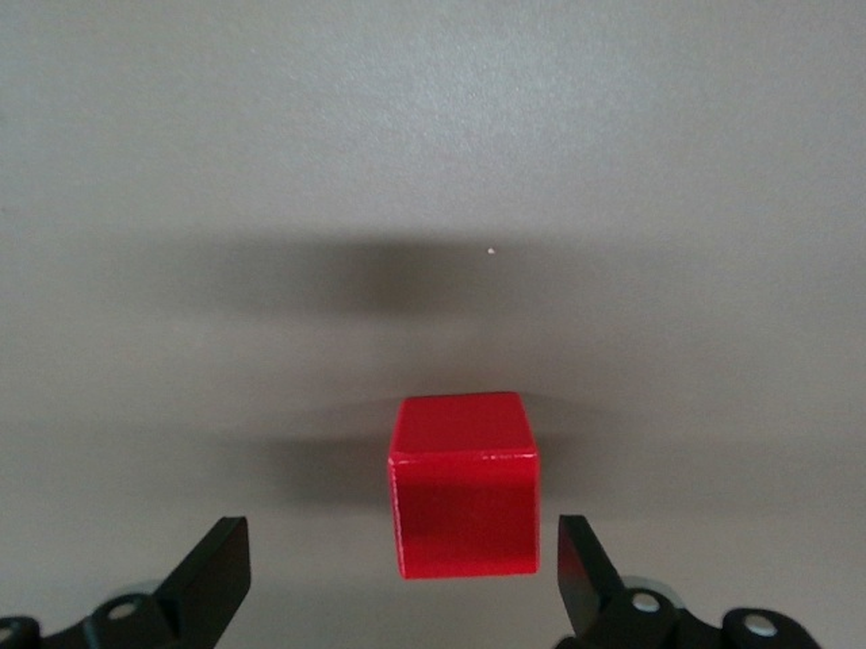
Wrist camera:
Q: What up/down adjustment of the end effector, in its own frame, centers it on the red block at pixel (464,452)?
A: up 21 mm
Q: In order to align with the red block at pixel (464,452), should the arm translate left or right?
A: right
